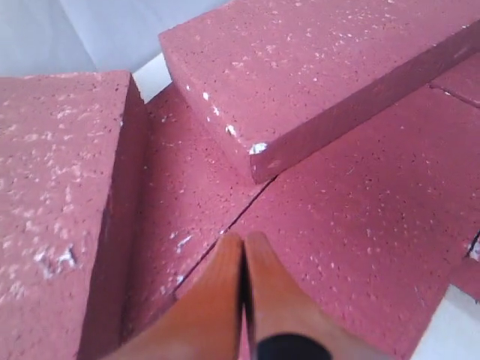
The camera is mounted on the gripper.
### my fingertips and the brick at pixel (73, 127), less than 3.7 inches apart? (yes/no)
No

